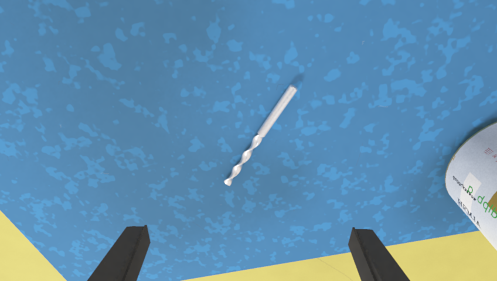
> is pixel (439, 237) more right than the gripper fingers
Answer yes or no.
Yes.
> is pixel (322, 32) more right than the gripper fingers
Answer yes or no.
Yes.
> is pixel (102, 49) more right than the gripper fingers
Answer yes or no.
No.
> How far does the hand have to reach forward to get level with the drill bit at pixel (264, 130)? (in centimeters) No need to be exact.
6 centimeters.
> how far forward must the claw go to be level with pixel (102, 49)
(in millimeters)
69 millimeters.
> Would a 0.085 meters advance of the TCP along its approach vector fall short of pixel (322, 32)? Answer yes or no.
No.
